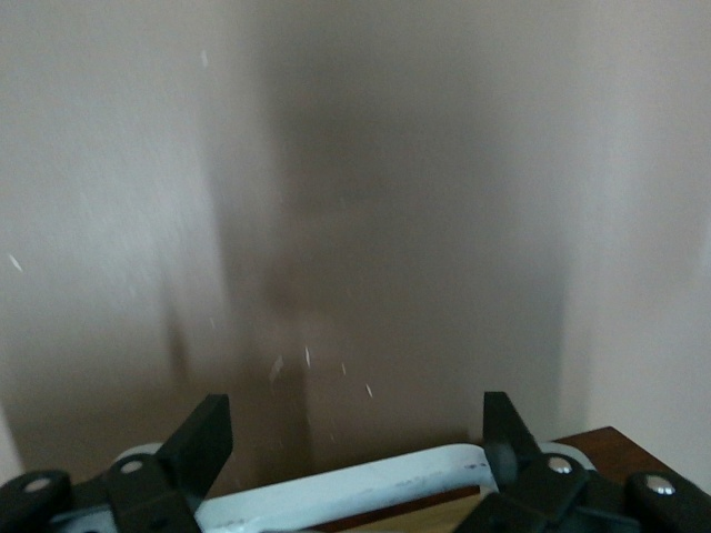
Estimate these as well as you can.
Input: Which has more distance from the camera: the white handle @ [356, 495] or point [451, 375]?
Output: point [451, 375]
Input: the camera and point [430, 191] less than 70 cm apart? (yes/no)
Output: yes
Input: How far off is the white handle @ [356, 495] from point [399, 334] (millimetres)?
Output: ~157 mm
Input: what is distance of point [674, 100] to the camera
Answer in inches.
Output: ~11.5 in
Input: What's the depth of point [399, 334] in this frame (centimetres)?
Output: ~28.6 cm
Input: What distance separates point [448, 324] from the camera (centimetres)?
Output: ~29.3 cm
